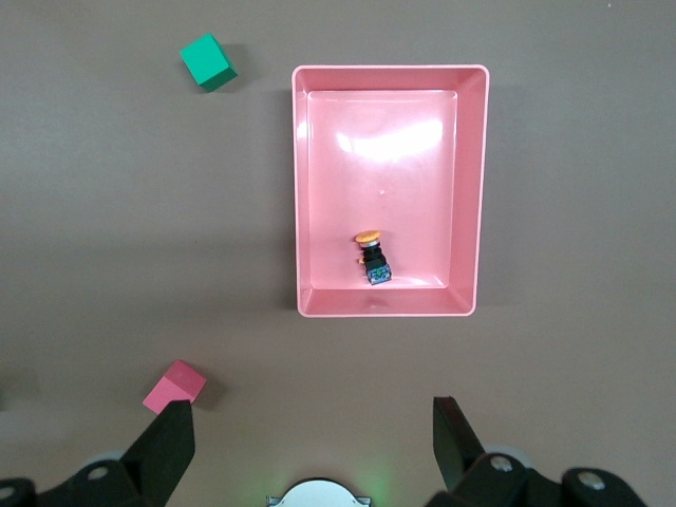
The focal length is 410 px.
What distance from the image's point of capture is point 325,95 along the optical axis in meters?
0.589

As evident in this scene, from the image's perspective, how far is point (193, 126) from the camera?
1.964 feet

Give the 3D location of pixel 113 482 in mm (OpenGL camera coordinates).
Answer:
(-56, -56, -99)

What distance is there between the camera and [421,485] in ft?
2.387

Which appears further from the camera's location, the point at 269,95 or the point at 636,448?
the point at 636,448

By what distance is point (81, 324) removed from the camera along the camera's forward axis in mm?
662

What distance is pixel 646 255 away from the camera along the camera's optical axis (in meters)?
0.639

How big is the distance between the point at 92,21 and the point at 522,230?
27.41 inches

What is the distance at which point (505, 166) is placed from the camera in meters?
0.611

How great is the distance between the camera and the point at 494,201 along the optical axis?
0.622m

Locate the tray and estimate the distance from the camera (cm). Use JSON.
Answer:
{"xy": [300, 191], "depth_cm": 55.0}

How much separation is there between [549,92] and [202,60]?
1.606 ft

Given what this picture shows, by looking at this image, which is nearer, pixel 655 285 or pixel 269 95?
pixel 269 95

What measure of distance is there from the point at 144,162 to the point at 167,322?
255 millimetres

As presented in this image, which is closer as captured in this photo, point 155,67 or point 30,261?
point 155,67

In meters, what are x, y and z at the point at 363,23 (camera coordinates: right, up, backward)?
(0.033, 0.325, -0.570)

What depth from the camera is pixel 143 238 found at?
2.077ft

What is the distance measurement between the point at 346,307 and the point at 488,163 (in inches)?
11.89
